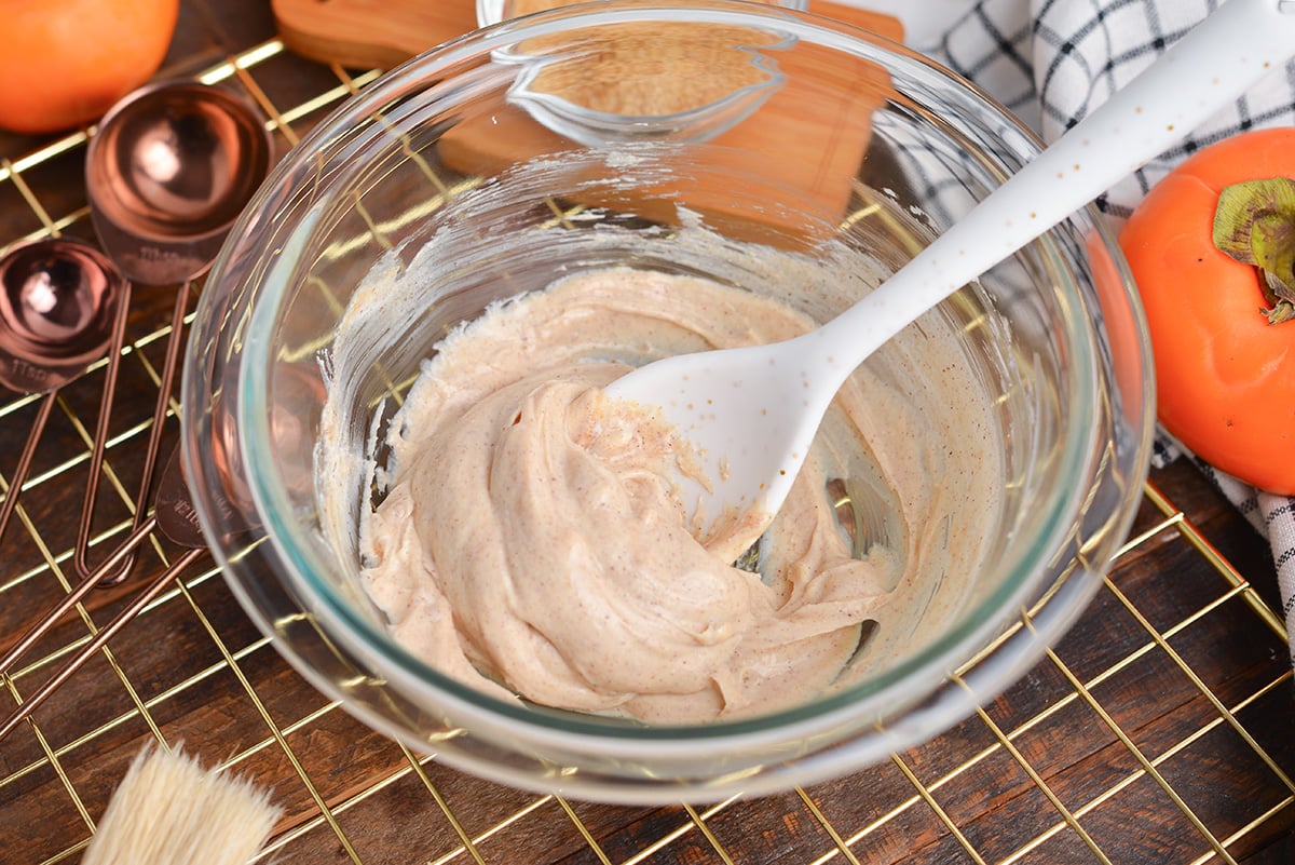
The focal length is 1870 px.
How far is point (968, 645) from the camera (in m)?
0.327
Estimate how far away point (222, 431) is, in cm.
34.8
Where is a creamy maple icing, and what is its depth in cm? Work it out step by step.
Position in the image: (610, 537)
Edges: (367, 511), (983, 526)
Apparent size = √((983 - 367)² + (526 - 511)²) = 616 px
Physical size ≈ 12.3 cm
Depth = focal length · physical size / apparent size = 1870 · 12.3 / 616 = 37.3 cm
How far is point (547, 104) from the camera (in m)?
0.389
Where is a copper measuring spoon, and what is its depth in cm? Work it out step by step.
Position in the image: (168, 232)
Edges: (118, 578), (188, 80)
Apparent size = √((188 - 118)² + (578 - 80)²) = 503 px
Physical size ≈ 11.3 cm
Depth = focal length · physical size / apparent size = 1870 · 11.3 / 503 = 42.0 cm
